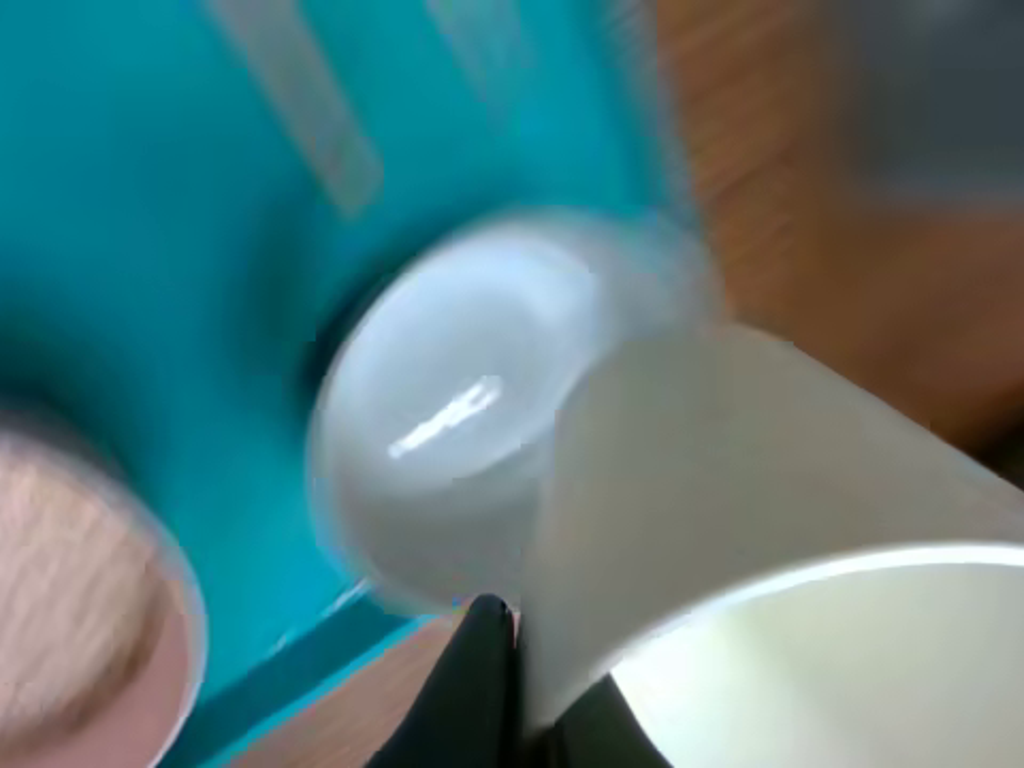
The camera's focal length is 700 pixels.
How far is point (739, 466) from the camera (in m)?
0.079
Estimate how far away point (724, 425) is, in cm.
9.2
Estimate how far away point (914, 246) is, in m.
0.315
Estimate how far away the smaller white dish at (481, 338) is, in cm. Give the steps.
Actual span ≈ 13.7 cm
Edge pixels: (360, 573), (603, 220)
Span in pixels = √((603 − 360)² + (573 − 220)²) = 429 px
Depth = focal length × actual span ÷ span in pixels = 700 × 13.7 ÷ 429 = 22.4 cm
